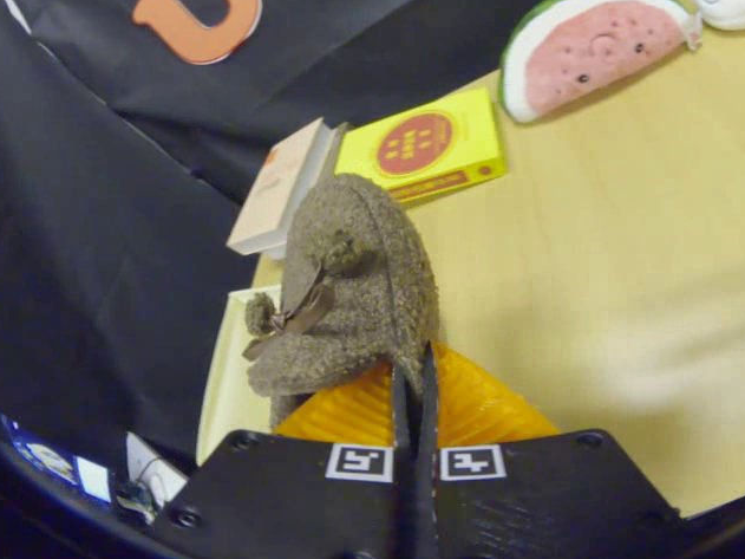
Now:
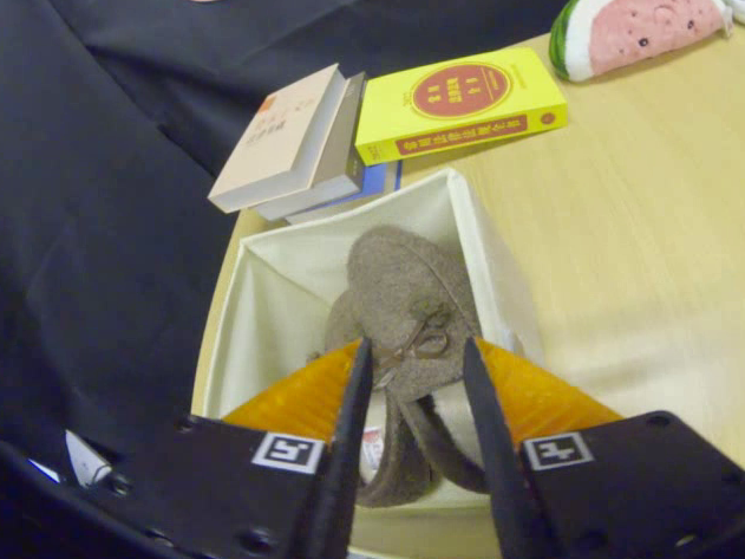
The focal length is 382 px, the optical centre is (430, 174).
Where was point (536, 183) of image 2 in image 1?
[471, 235]
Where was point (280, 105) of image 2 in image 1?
[279, 160]
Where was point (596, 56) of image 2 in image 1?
[533, 99]
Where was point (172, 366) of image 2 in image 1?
hidden
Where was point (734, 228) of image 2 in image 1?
[640, 292]
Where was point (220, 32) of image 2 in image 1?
[226, 90]
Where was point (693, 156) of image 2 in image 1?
[619, 208]
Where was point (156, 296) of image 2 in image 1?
[206, 316]
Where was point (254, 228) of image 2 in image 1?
[268, 267]
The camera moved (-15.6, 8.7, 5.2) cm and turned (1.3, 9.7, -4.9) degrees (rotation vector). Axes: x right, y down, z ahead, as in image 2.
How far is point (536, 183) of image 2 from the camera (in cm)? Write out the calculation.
Match in image 1: (471, 235)
Lens distortion: too large to triangulate
Depth by eye ≈ 41.8 cm
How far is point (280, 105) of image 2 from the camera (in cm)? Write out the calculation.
Match in image 1: (279, 160)
Lens distortion: too large to triangulate
Depth by eye ≈ 62.3 cm
